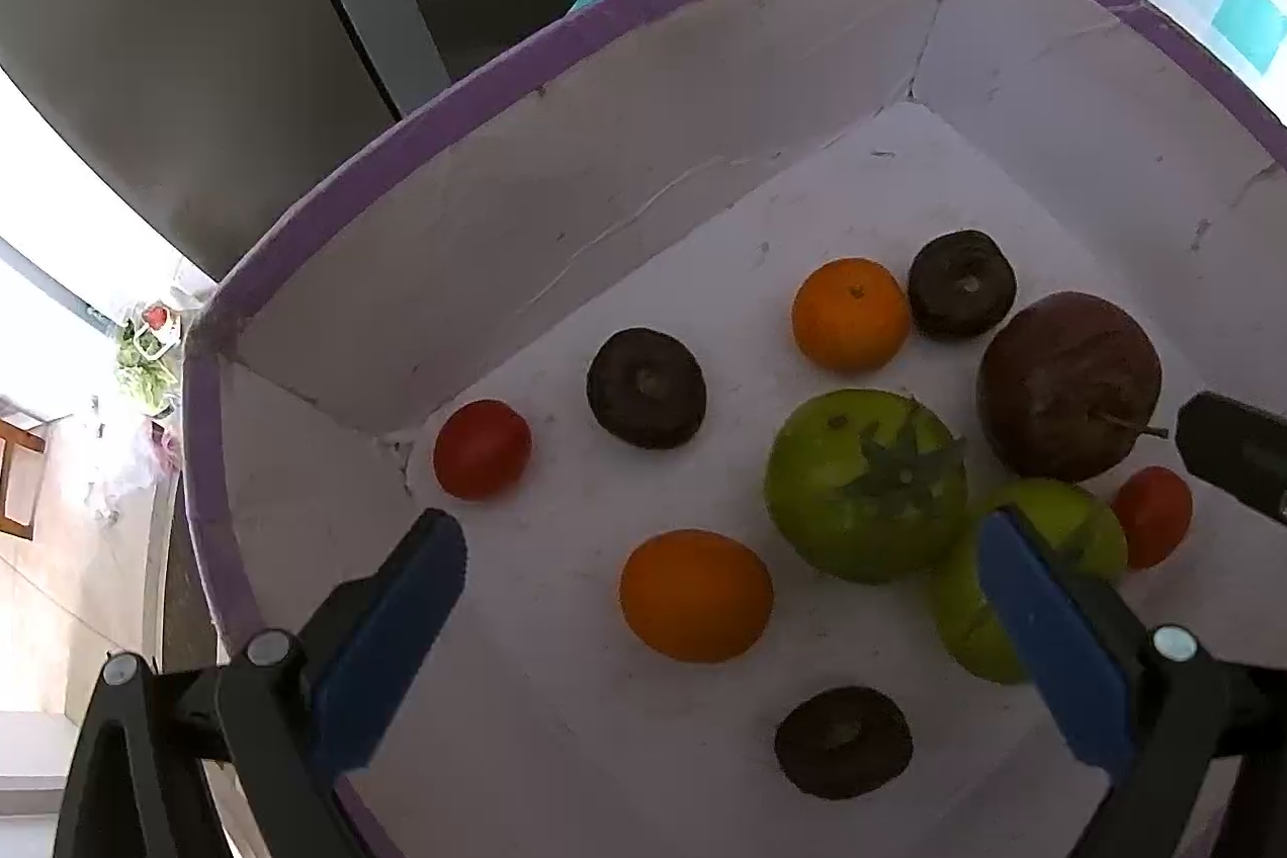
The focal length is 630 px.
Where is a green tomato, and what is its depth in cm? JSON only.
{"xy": [862, 484], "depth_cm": 15.7}
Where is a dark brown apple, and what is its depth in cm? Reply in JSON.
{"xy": [1069, 383], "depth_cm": 16.9}
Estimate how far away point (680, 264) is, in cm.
24.6
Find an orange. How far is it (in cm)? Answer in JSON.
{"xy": [695, 594], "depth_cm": 16.1}
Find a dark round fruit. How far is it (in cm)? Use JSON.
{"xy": [843, 742], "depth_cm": 15.6}
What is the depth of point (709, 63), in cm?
19.0
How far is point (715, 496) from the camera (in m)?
0.210
